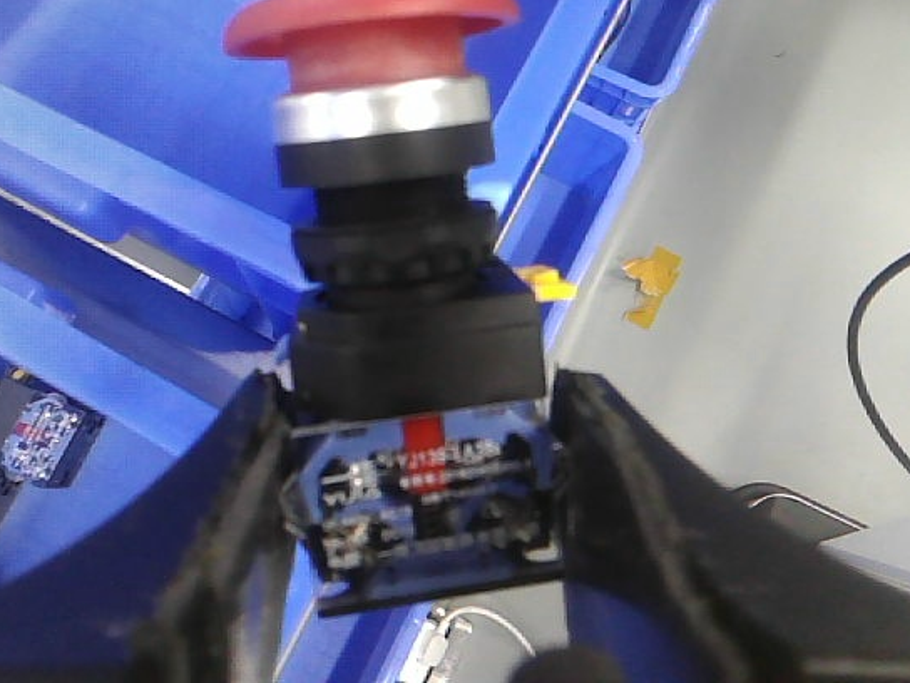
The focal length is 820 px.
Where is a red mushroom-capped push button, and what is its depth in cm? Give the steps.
Location: (393, 29)
Edges: (224, 47), (517, 16)
Size in pixels = √((517 − 224)² + (47 − 16)²) = 295 px
Actual size ≈ 3.7 cm
Depth = focal length × actual size / size in pixels = 820 × 3.7 / 295 = 10.3 cm
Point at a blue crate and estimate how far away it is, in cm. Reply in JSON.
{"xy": [59, 9], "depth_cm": 44.1}
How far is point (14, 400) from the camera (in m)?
0.34
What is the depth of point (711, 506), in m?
0.08
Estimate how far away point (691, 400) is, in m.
1.21
